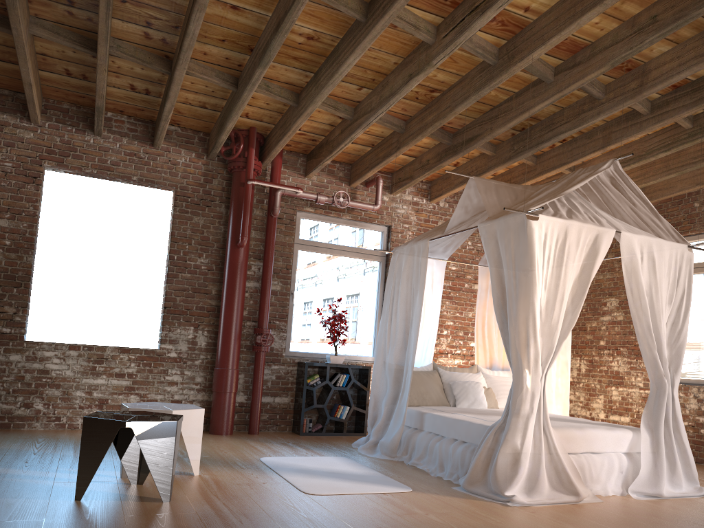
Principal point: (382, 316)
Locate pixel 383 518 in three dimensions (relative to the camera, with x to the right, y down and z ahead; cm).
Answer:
(2, 120, 360)

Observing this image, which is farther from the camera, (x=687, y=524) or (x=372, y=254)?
(x=372, y=254)

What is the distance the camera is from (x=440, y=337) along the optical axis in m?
8.19

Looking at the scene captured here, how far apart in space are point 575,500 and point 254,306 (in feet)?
13.9

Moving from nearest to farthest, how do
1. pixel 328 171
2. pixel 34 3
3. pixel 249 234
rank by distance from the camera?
pixel 34 3
pixel 249 234
pixel 328 171

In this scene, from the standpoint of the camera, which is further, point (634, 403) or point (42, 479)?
point (634, 403)

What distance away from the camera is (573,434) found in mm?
4771

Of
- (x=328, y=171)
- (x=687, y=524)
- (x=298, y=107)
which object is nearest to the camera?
(x=687, y=524)

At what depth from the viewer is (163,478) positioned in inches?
143

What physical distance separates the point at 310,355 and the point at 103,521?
4371 mm

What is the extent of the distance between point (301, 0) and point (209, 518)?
331 cm

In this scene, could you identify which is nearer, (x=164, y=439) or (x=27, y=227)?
(x=164, y=439)

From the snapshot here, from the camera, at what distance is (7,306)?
19.8ft

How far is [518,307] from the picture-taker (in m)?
4.50

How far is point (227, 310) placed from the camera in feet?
21.9

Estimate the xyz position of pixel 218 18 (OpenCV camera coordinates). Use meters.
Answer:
(-1.28, -2.32, 4.71)

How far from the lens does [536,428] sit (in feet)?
14.6

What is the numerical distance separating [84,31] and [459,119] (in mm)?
3504

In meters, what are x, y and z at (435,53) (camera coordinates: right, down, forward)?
(0.40, -2.02, 4.66)

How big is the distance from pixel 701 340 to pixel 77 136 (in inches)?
288

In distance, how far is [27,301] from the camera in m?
6.10

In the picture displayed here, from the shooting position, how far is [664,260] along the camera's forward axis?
5.04 metres

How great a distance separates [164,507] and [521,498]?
2377 millimetres
